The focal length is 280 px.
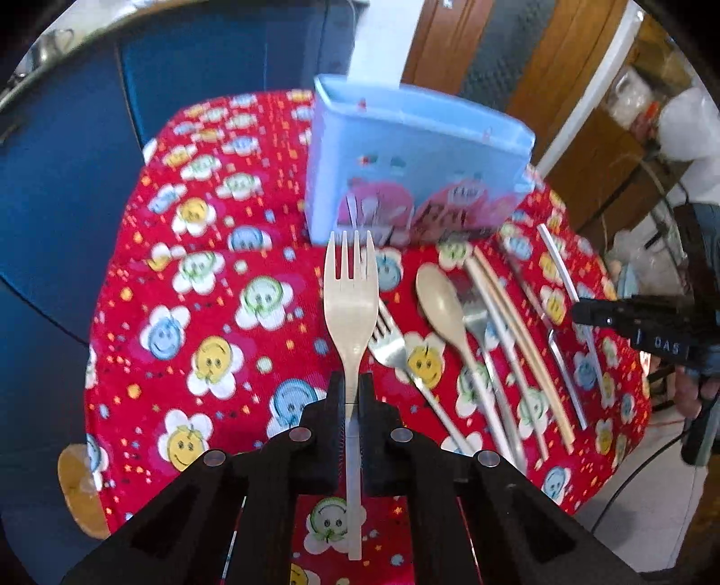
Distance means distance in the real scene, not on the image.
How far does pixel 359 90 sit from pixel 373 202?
84 millimetres

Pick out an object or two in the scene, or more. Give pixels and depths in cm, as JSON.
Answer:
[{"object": "cream plastic fork", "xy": [350, 297], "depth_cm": 13.3}, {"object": "pale blue cutlery box", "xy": [419, 149], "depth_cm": 13.7}, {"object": "chopsticks", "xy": [518, 324], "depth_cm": 19.6}, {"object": "cream spoon", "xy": [443, 311], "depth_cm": 18.3}, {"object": "metal fork", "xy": [392, 347], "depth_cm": 17.7}]

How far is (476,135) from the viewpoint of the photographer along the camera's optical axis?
13.1 centimetres

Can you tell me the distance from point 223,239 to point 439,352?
0.19 meters

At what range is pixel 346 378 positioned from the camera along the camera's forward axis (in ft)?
0.38

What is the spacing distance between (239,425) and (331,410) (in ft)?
0.27

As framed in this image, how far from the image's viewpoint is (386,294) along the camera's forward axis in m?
0.19

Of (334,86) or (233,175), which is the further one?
(233,175)

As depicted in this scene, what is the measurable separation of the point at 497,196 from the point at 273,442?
21.5 cm

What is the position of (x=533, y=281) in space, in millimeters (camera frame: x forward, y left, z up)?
(228, -174, 26)

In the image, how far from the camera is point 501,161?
0.15m

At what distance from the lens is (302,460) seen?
7.2 cm

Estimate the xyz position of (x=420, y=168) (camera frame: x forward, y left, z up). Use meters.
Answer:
(0.150, -0.040, 0.084)

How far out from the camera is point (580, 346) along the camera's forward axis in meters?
0.20

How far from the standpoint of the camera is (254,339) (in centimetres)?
16.4

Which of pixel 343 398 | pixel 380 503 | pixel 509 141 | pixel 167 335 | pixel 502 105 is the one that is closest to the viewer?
pixel 343 398

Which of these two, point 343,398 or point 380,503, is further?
point 380,503

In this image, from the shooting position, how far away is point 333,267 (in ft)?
0.48
